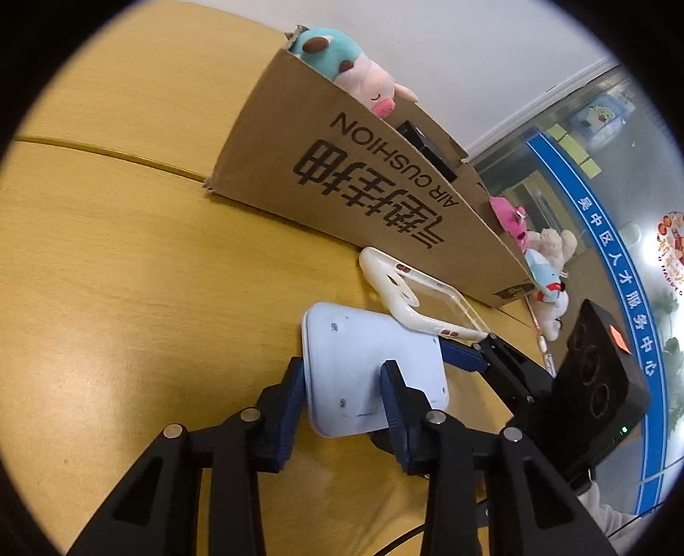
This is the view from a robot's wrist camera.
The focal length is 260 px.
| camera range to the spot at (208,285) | 0.111 metres |
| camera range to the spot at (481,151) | 0.893 metres |
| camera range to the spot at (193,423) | 0.082 metres |
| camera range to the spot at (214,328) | 0.105 metres |
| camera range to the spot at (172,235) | 0.106 metres |
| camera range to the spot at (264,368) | 0.113 metres |
